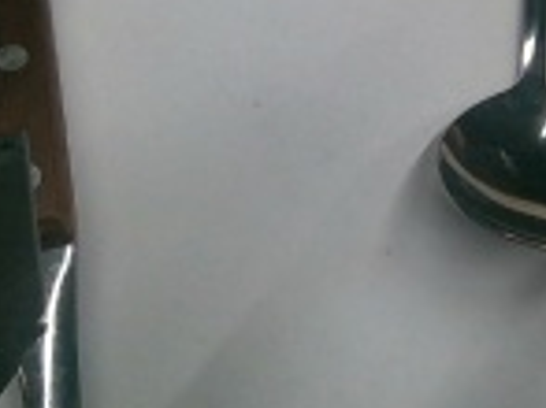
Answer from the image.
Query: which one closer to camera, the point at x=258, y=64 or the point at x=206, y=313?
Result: The point at x=206, y=313.
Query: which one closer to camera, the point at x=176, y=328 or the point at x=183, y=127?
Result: The point at x=176, y=328.
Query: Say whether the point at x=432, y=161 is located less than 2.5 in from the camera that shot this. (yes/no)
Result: No.
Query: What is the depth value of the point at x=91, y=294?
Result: Approx. 5.5 in.
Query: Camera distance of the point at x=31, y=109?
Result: Approx. 5.8 in.
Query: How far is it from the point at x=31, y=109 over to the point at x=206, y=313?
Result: Approx. 1.9 in.
